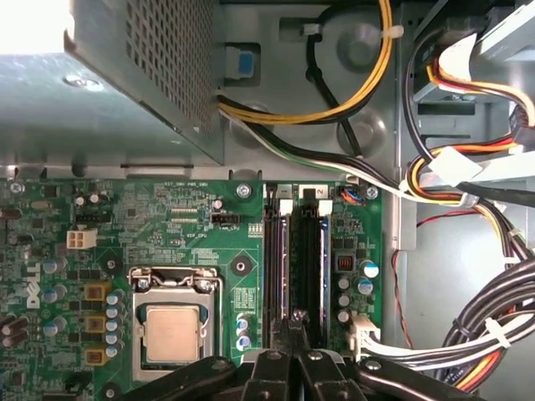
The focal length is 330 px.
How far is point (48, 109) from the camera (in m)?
0.08
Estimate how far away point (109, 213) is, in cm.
19.1
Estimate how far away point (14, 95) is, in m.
0.07
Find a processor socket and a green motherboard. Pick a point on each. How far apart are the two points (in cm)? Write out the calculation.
Processor socket: pixel (172, 329), depth: about 18.4 cm
Green motherboard: pixel (167, 216), depth: about 19.0 cm
Gap in the image plane: about 6.3 cm
Depth gap = 19.0 - 18.4 = 0.6 cm
Straight-line distance = sqrt(gap in the image plane^2 + depth gap^2) = sqrt(6.3^2 + 0.6^2) = 6.3 cm
